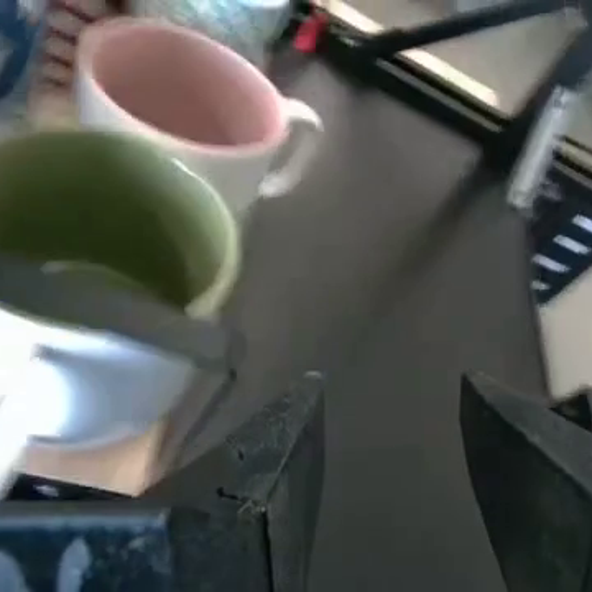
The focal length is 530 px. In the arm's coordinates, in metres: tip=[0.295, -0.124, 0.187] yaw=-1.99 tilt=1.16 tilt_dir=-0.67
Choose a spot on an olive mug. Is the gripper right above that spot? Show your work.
Olive mug: at (79, 247)
Where the gripper would land: below the image
Error right in the image ≈ -0.080 m
Error up in the image ≈ 0.108 m
Image right, in the arm's axes = (cos(yaw), sin(yaw)) = (cos(-1.99), sin(-1.99)) = (-0.407, -0.913)
Image up, in the arm's axes = (-sin(yaw), cos(yaw)) = (0.913, -0.407)
Move = error right * image right + error up * image up = -0.080 * (-0.407, -0.913) + 0.108 * (0.913, -0.407) = (0.131, 0.029) m
Goal = tip + move = (0.295, -0.124) + (0.131, 0.029) = (0.426, -0.095) m
Length of the move = sqrt(0.131^2 + 0.029^2) = 0.134 m
Lined up (within 0.02 m)? 0.134 >= 0.02, so no
